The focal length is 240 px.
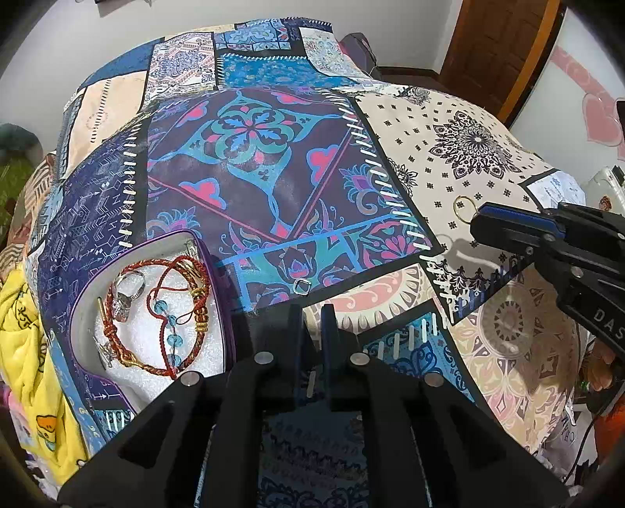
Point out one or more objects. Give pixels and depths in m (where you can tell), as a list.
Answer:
- wooden door (496, 47)
- patchwork bedspread (250, 164): 0.165 m
- yellow blanket (27, 352)
- gold ring (465, 206)
- small silver ring (302, 287)
- open purple-rimmed jewelry box (190, 312): 0.095 m

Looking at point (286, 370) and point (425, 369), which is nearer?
point (286, 370)

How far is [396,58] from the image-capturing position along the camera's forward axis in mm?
1327

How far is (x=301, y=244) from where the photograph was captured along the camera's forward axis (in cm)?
15.3

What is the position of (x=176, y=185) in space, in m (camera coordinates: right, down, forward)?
(-0.103, -0.050, 0.154)

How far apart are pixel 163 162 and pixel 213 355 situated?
15.7 centimetres

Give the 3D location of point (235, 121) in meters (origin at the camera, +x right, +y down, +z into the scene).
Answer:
(-0.066, -0.110, 0.174)

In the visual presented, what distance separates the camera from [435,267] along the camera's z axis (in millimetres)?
153

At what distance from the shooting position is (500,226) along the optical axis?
10.0cm

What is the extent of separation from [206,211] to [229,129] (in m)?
0.07

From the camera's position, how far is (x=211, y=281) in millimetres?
100

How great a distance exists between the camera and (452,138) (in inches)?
7.80

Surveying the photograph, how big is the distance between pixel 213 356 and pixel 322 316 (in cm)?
5.2

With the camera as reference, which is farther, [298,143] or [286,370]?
[298,143]

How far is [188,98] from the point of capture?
19.4 cm

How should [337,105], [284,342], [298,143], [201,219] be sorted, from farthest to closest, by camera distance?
[337,105], [298,143], [201,219], [284,342]

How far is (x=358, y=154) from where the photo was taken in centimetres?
18.6

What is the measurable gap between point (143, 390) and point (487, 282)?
221 millimetres
